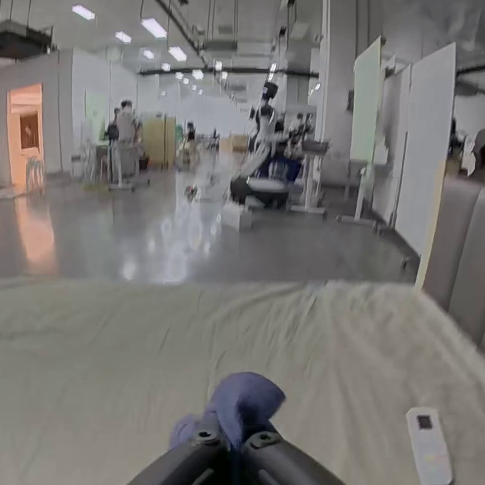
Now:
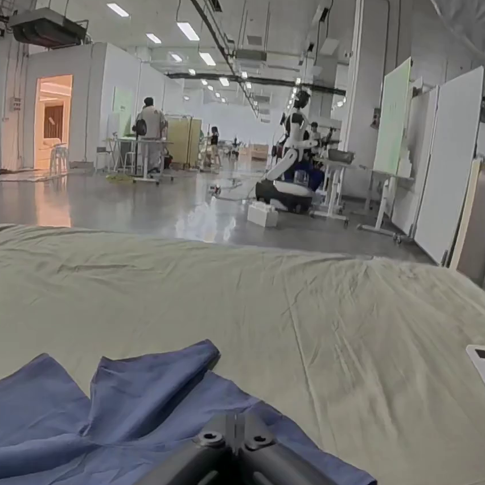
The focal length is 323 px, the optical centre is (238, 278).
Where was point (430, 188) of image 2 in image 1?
[407, 172]
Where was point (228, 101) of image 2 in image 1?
[205, 92]
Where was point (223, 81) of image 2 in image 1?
[197, 73]
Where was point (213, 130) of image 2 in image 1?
[188, 126]
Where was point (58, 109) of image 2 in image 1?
[33, 118]
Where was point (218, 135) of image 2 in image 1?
[195, 130]
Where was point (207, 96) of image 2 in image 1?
[184, 89]
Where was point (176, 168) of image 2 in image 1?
[154, 168]
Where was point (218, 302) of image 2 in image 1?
[135, 374]
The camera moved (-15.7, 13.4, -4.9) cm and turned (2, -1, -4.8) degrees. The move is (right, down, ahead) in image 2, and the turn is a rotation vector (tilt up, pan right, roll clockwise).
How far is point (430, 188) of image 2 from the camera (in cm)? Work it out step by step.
Match in image 1: (407, 172)
Lens distortion: too large to triangulate
Depth ≈ 283.2 cm
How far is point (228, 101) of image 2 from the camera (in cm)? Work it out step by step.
Match in image 1: (205, 92)
Lens distortion: too large to triangulate
Depth ≈ 624.9 cm
